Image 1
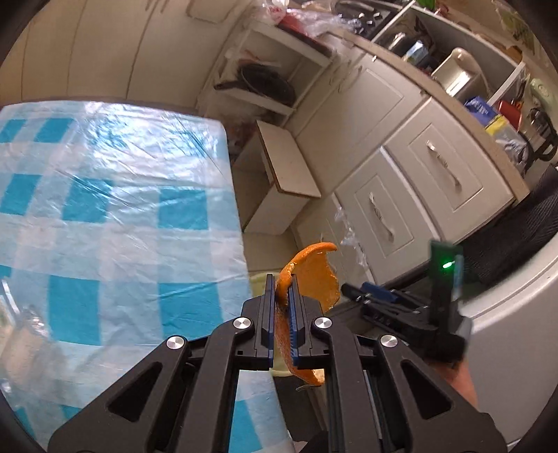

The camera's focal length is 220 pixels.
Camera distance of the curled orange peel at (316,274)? Approximately 0.130 metres.
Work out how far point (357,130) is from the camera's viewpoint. Approximately 0.599 metres.
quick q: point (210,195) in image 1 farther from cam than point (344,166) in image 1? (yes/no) no
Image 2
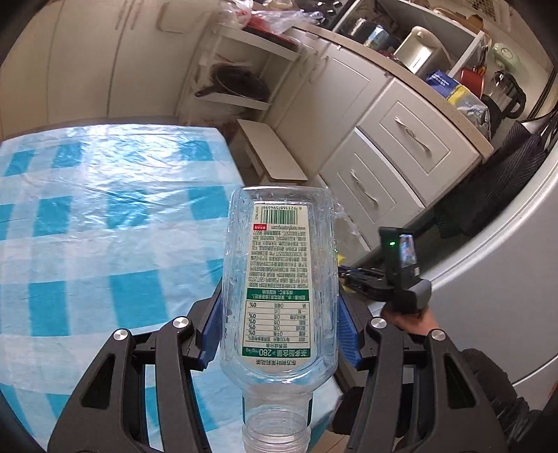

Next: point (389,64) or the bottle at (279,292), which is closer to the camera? The bottle at (279,292) is nearer the lens.
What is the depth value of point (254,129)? It's 0.814 metres away.
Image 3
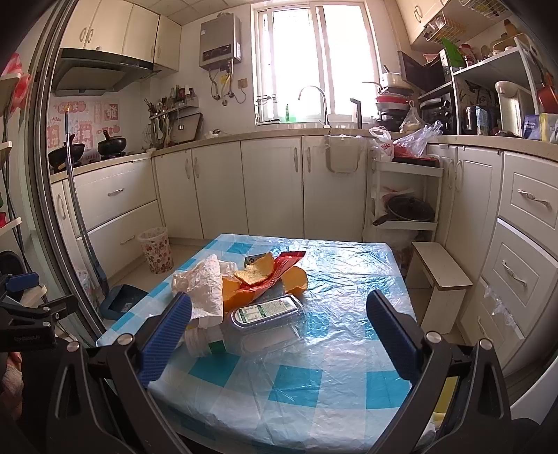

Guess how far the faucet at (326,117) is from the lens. Roughly 1.392 metres.
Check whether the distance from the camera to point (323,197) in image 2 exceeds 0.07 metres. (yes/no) yes
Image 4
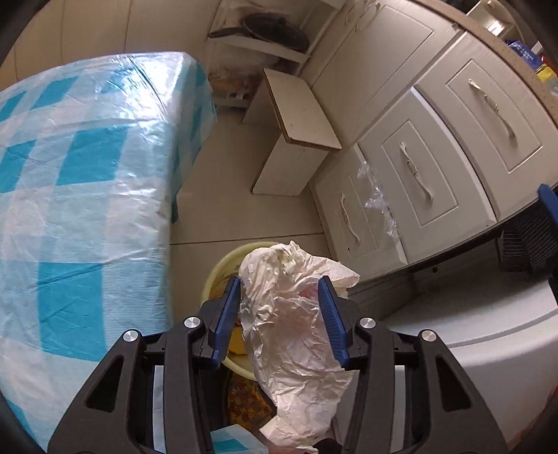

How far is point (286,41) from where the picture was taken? Around 0.559 metres.
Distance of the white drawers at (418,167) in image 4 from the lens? Somewhere near 0.354 metres.
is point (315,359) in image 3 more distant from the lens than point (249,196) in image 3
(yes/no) no
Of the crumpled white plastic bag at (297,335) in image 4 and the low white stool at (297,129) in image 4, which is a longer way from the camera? Probably the low white stool.
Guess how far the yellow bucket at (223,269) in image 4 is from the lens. 0.297 metres.
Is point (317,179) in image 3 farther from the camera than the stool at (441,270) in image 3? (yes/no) yes
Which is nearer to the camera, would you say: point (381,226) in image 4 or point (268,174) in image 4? Point (381,226) in image 4, it seems.
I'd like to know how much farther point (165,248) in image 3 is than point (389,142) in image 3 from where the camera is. 0.334 metres.
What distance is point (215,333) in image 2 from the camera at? 0.085 metres, roughly.
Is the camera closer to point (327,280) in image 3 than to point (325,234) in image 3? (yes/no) yes
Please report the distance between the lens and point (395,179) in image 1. About 0.495 metres from the camera.
